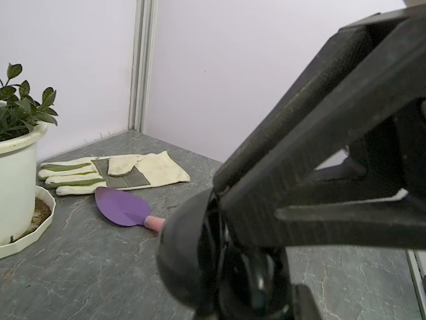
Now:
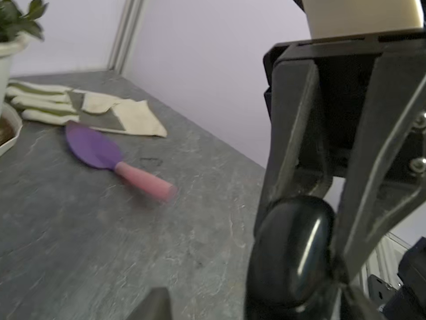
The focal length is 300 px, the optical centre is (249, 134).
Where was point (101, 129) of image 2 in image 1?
[127, 188]
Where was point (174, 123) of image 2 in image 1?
[196, 165]
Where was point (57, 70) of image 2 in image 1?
[83, 143]
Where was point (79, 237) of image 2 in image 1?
[119, 298]
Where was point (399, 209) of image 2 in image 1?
moved
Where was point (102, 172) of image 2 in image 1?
[134, 229]
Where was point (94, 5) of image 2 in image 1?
[105, 76]
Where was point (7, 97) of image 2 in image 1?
[40, 180]
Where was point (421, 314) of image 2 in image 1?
out of view
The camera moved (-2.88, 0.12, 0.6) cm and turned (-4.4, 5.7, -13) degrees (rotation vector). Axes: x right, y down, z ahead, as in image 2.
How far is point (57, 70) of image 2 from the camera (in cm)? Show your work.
In image 1: (83, 143)
Lens distortion: small, but non-square pixels can throw off triangulation
Depth by eye ≈ 66.9 cm
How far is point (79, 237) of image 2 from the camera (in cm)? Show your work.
In image 1: (119, 298)
Lens distortion: small, but non-square pixels can throw off triangulation
Depth by eye ≈ 34.0 cm
